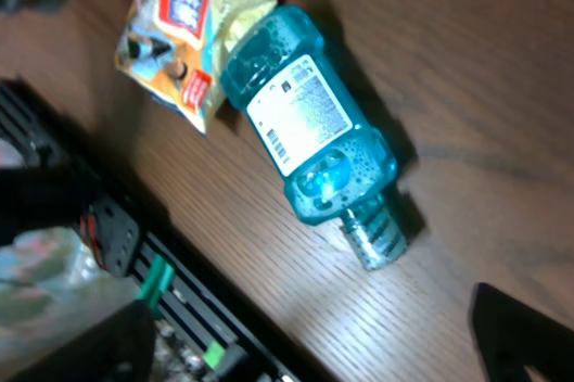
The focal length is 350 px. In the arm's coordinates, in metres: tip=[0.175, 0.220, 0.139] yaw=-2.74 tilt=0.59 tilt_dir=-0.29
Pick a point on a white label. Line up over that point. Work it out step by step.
White label: at (297, 114)
Where the gripper would land: (402, 242)
Error right in the image ~ -0.062 m
Error up in the image ~ 0.075 m
Image right, in the arm's axes = (cos(yaw), sin(yaw)) = (cos(-2.74), sin(-2.74)) = (-0.920, -0.391)
Image up, in the arm's axes = (-sin(yaw), cos(yaw)) = (0.391, -0.920)
Move = error right * image right + error up * image up = -0.062 * (-0.920, -0.391) + 0.075 * (0.391, -0.920) = (0.086, -0.045) m
Goal = tip + move = (0.175, 0.220) + (0.086, -0.045) = (0.261, 0.175) m
Length of the move = sqrt(0.086**2 + (-0.045)**2) = 0.097 m
Lined up to begin with (within 0.02 m)? 0.097 >= 0.02, so no
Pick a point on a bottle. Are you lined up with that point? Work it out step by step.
Bottle: at (333, 161)
Where the gripper would land: (402, 242)
Error right in the image ~ -0.038 m
Error up in the image ~ 0.046 m
Image right, in the arm's axes = (cos(yaw), sin(yaw)) = (cos(-2.74), sin(-2.74)) = (-0.920, -0.391)
Image up, in the arm's axes = (-sin(yaw), cos(yaw)) = (0.391, -0.920)
Move = error right * image right + error up * image up = -0.038 * (-0.920, -0.391) + 0.046 * (0.391, -0.920) = (0.053, -0.027) m
Goal = tip + move = (0.175, 0.220) + (0.053, -0.027) = (0.228, 0.193) m
Length of the move = sqrt(0.053**2 + (-0.027)**2) = 0.059 m
Lined up (within 0.02 m)? 0.059 >= 0.02, so no
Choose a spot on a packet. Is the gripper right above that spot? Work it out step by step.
Packet: at (183, 33)
Where the gripper would land: (402, 242)
Error right in the image ~ -0.169 m
Error up in the image ~ 0.147 m
Image right, in the arm's axes = (cos(yaw), sin(yaw)) = (cos(-2.74), sin(-2.74)) = (-0.920, -0.391)
Image up, in the arm's axes = (-sin(yaw), cos(yaw)) = (0.391, -0.920)
Move = error right * image right + error up * image up = -0.169 * (-0.920, -0.391) + 0.147 * (0.391, -0.920) = (0.213, -0.069) m
Goal = tip + move = (0.175, 0.220) + (0.213, -0.069) = (0.388, 0.151) m
Length of the move = sqrt(0.213**2 + (-0.069)**2) = 0.224 m
Lined up (within 0.02 m)? 0.224 >= 0.02, so no
